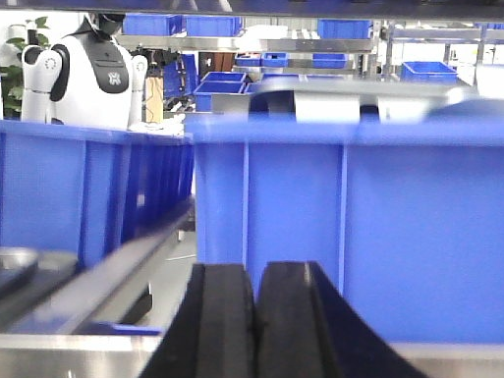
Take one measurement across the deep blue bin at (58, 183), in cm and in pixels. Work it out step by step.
Real span ≈ 14.6 cm
Opposite edges: (52, 248), (65, 125)
Span in pixels = √((65 - 52)² + (248 - 125)²) = 124 px
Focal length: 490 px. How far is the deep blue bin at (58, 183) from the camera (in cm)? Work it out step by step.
Distance = focal length × real span / span in pixels = 490 × 14.6 / 124 = 57.7 cm
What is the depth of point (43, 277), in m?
0.49
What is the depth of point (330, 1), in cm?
134.3
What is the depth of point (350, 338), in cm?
8.5
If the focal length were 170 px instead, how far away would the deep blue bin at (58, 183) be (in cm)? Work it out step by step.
Distance = focal length × real span / span in pixels = 170 × 14.6 / 124 = 20.0 cm
